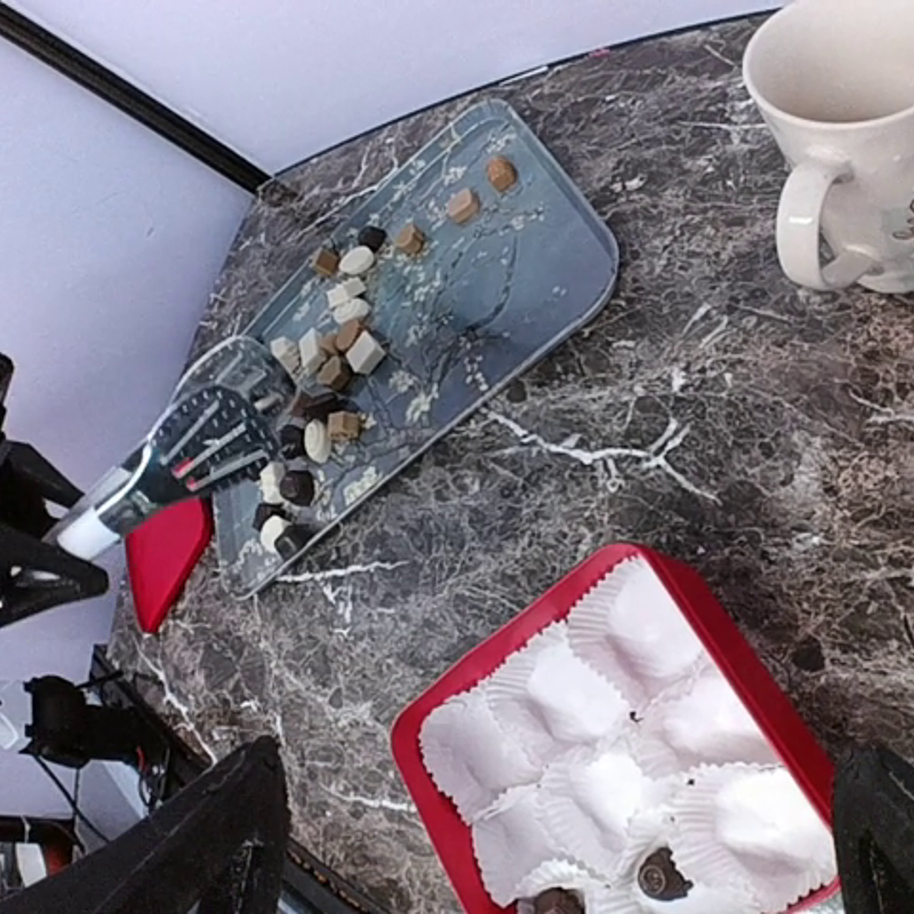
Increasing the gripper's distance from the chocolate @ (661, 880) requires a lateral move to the left.
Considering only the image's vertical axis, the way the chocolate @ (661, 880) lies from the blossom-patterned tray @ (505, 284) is down.
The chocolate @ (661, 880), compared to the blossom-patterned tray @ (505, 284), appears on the right side in the image.
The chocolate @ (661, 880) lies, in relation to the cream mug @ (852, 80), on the left side of it in the image.
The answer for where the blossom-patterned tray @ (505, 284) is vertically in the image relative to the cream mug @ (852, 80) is down.
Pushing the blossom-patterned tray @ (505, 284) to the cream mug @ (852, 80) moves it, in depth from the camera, closer
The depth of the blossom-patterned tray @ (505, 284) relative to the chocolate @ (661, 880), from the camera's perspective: farther.
